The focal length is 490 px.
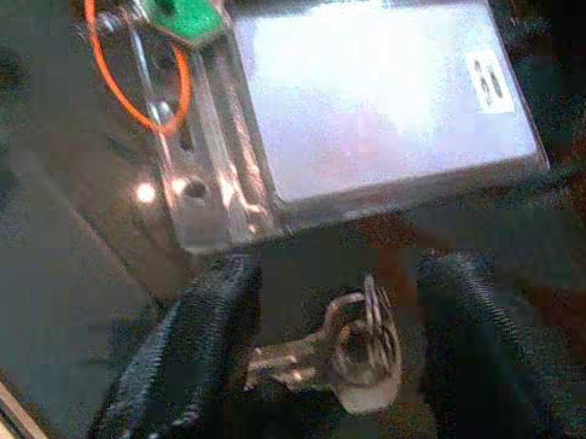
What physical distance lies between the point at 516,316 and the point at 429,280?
2.3cm

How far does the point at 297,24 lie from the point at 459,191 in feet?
0.200

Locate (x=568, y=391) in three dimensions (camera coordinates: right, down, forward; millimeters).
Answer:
(35, 22, 61)

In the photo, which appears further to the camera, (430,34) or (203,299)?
(430,34)

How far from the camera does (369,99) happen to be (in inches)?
5.05

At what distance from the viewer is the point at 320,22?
5.13 inches

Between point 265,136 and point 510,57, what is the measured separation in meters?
0.094

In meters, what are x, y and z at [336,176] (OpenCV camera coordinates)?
(0.011, -0.011, 0.121)

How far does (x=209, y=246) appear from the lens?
0.377 ft

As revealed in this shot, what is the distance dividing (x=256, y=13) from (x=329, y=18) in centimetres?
2.0

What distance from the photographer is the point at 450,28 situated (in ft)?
0.463

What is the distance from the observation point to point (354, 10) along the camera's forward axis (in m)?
0.133

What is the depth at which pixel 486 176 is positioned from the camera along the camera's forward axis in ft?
0.429

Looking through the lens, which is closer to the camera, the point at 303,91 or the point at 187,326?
the point at 187,326

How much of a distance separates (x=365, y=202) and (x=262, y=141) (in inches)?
1.15

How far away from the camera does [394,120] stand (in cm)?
12.8

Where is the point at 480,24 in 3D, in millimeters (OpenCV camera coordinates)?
(55, -58, 144)

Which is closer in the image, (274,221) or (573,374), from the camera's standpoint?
(573,374)

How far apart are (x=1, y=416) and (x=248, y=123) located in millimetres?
93

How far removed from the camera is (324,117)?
4.88 inches

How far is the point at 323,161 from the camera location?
0.397 feet
